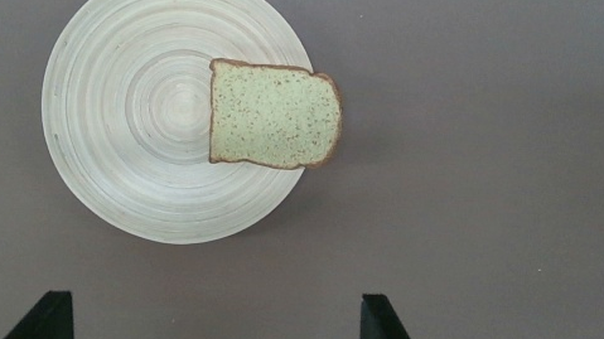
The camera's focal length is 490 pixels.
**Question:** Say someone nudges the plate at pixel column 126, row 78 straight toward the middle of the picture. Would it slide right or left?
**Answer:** Right

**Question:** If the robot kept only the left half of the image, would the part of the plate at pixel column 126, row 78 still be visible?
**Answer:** Yes

